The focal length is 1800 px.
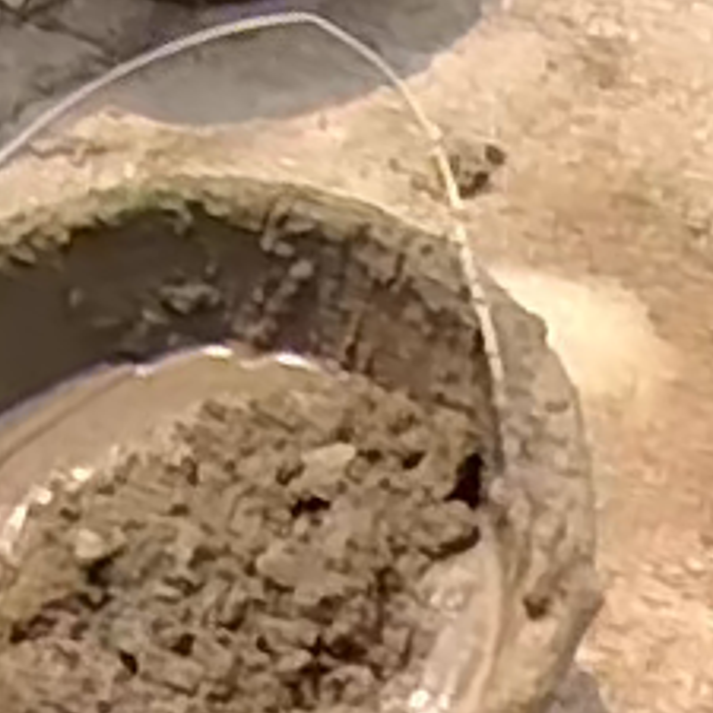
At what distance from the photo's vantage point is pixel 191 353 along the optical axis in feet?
2.003

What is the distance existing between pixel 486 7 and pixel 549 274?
0.172 meters

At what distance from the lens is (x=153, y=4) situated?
0.868 metres

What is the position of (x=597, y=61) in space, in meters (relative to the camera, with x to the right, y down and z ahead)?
(0.114, -0.140, 0.846)

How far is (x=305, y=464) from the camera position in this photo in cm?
56.7

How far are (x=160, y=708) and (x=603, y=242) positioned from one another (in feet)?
1.124

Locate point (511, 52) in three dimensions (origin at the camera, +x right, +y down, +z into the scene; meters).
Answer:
(0.074, -0.144, 0.846)

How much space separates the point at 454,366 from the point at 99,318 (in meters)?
0.120

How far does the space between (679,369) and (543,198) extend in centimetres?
11.2

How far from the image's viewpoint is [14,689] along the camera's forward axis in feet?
1.600

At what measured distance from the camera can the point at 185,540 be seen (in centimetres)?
53.6

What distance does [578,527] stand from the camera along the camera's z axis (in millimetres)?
484

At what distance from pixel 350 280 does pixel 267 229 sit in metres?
0.031

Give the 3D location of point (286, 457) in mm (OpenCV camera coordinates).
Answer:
(-22, 31, 570)

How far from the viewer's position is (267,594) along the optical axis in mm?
527

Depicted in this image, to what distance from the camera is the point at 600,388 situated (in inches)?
28.44

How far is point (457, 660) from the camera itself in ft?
1.746
